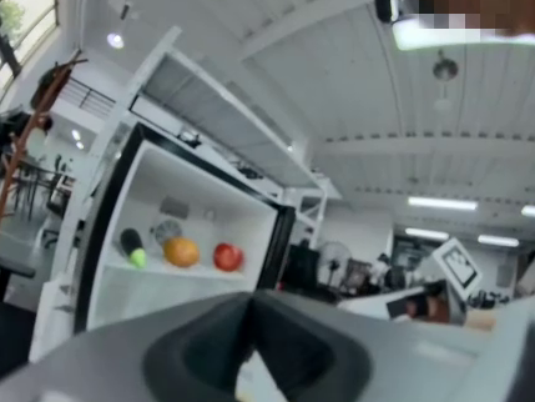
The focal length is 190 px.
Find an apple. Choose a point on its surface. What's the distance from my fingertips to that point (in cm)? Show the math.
Where the fingertips would meet: at (261, 284), depth ~ 11.0 cm
Apple: at (228, 257), depth ~ 44.9 cm
Forward = object depth - fingertip depth = 44.9 - 11.0 = 33.9 cm
Right of the fingertips ~ -5.6 cm
Down from the fingertips ~ 9.3 cm
Straight-line distance = sqrt(forward**2 + right**2 + down**2) = sqrt(33.9**2 + (-5.6)**2 + 9.3**2) = 35.6 cm
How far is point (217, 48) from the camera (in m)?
1.517
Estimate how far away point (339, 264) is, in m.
2.830
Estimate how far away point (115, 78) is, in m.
3.832
